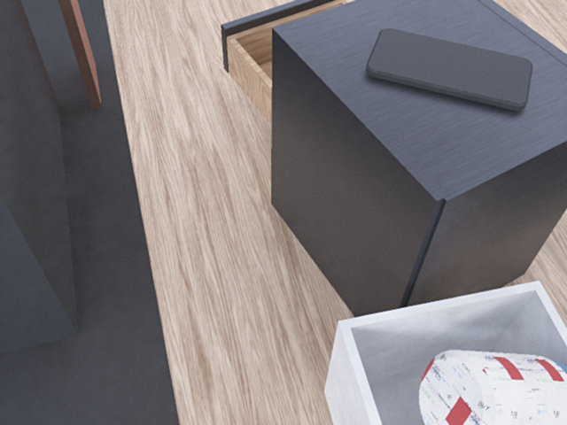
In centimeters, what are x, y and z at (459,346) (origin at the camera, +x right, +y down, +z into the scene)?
(18.8, 14.3, 63.9)

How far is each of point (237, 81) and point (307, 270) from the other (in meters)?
0.279

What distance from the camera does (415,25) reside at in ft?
2.035

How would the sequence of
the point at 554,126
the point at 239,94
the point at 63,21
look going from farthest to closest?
the point at 63,21, the point at 239,94, the point at 554,126

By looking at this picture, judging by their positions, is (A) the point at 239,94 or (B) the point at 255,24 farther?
(A) the point at 239,94

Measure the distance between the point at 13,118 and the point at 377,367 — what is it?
3.079ft

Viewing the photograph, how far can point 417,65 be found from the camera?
0.568 metres

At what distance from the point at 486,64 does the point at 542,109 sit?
0.224ft

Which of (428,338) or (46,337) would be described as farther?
(46,337)

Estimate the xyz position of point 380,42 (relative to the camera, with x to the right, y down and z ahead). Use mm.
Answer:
(95, -166, 587)

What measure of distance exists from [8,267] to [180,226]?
51.4 cm

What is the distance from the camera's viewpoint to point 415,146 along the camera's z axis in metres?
0.514

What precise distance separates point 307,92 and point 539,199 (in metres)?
0.254

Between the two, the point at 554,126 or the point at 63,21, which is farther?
the point at 63,21

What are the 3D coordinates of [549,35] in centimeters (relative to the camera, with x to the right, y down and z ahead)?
(48.5, -32.2, 109.2)

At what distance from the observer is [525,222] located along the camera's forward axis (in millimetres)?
626

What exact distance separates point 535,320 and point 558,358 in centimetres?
4.1

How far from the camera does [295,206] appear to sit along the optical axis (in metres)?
0.760

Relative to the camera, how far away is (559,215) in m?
0.672

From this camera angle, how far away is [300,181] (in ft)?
2.334

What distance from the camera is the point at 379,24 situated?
0.620 m

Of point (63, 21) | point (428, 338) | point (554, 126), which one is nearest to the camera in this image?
point (554, 126)

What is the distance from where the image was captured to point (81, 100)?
1.899 meters
